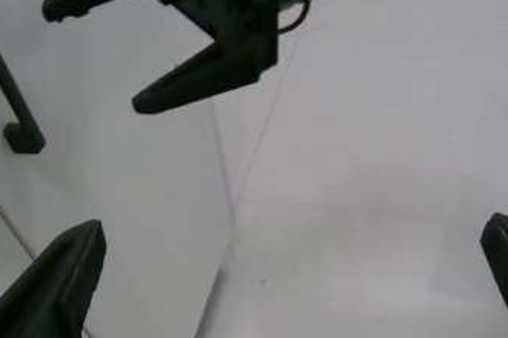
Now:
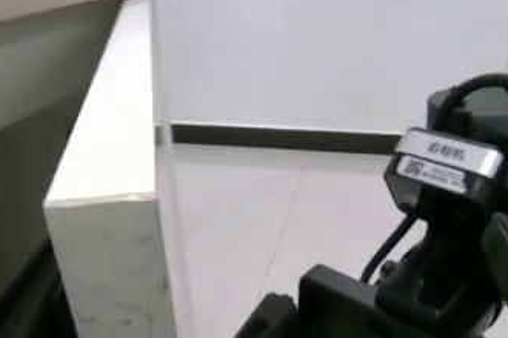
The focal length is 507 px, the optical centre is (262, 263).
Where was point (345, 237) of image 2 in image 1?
[391, 31]
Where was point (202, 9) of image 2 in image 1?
out of view
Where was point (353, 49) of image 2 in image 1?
out of view
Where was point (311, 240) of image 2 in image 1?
[356, 36]
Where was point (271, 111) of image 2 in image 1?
out of view
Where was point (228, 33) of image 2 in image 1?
out of view
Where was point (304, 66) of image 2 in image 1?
out of view
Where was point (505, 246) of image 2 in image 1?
on the gripper
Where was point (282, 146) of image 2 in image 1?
out of view
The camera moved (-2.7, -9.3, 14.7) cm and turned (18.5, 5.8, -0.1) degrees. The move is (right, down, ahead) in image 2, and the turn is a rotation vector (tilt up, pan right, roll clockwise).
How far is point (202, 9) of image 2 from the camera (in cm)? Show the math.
Match in image 1: out of view, so can't triangulate
Depth ≈ 167.4 cm
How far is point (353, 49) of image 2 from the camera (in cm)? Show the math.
Match in image 1: out of view, so can't triangulate
Depth ≈ 163.7 cm
